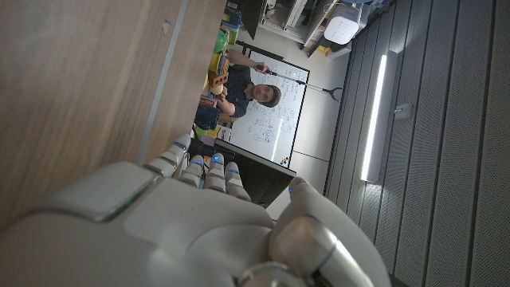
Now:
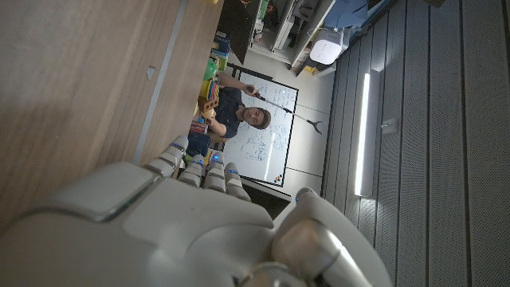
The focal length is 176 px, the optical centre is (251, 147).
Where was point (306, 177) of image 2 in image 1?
[312, 161]
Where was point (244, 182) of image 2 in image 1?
[251, 157]
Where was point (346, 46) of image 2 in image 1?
[364, 24]
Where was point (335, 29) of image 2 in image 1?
[353, 5]
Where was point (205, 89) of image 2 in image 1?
[215, 63]
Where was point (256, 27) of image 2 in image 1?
[269, 2]
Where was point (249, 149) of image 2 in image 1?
[256, 131]
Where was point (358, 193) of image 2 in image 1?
[365, 178]
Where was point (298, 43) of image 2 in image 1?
[312, 20]
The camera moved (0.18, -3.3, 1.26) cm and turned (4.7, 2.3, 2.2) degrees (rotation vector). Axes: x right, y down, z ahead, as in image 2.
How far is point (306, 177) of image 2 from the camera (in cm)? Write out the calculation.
In image 1: (312, 161)
Lens distortion: small
Corrected for the turn = (312, 161) rotated by (-4.7, -2.3, -2.2) degrees = (305, 173)
Disparity in y = 173 - 177 = -4 px, too small to triangulate
Depth ~ 243.2 cm
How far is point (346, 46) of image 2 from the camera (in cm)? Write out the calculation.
In image 1: (364, 24)
Lens distortion: small, but non-square pixels can throw off triangulation
Depth ~ 208.6 cm
